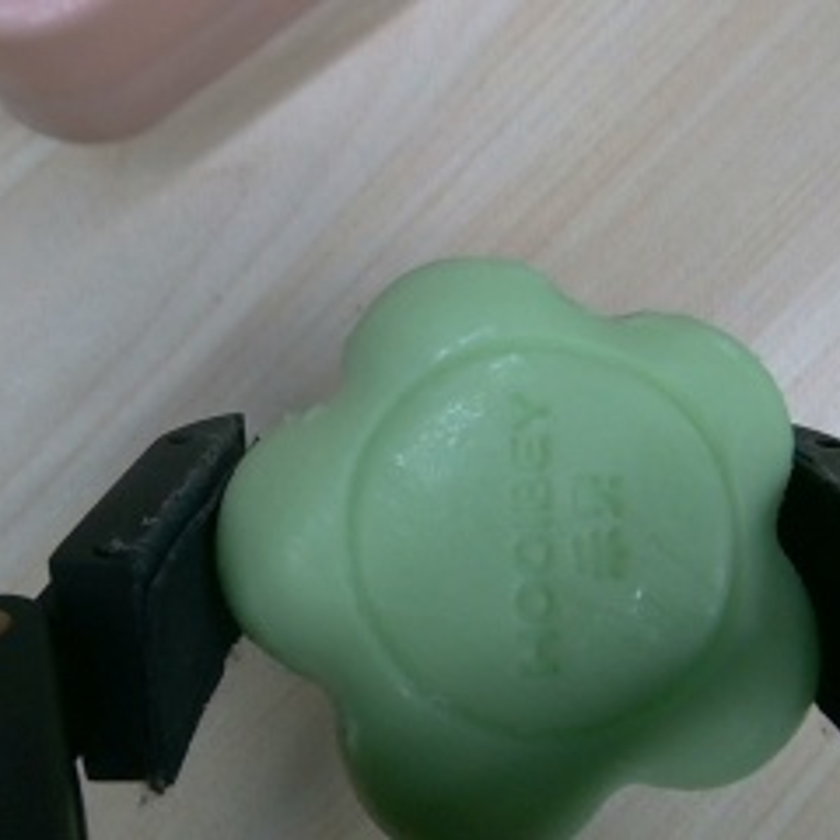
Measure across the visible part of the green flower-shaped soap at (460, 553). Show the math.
Real size ≈ 5.7 cm
Endpoints: (227, 582), (776, 516)
Size in the image = sqrt((776 - 227)^2 + (582 - 516)^2) = 553 px
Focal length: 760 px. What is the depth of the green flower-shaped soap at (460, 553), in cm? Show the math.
Depth = focal length * real size / size in the image = 760 * 5.7 / 553 = 7.8 cm
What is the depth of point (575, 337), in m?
0.075
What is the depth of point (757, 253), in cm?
14.5
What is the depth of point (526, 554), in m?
0.072
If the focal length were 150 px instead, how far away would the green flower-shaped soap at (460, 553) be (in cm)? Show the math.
Depth = focal length * real size / size in the image = 150 * 5.7 / 553 = 1.5 cm
